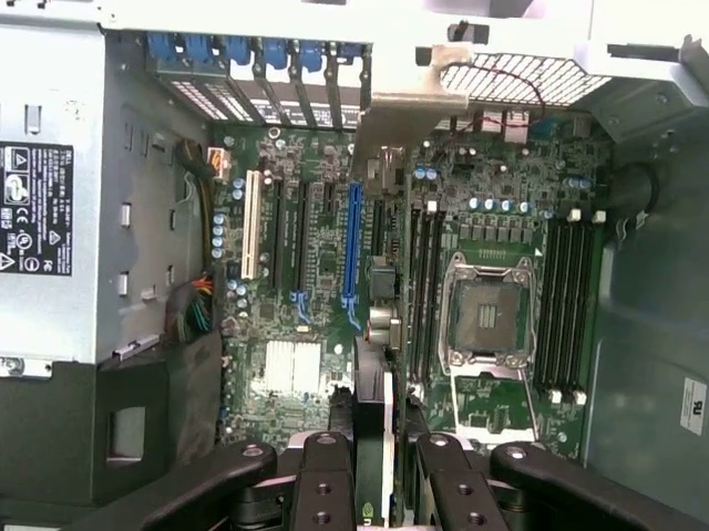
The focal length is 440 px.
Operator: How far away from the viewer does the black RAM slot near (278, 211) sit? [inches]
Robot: ~13.8 inches
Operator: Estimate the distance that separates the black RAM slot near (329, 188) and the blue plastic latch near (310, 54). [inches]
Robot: ~5.0 inches
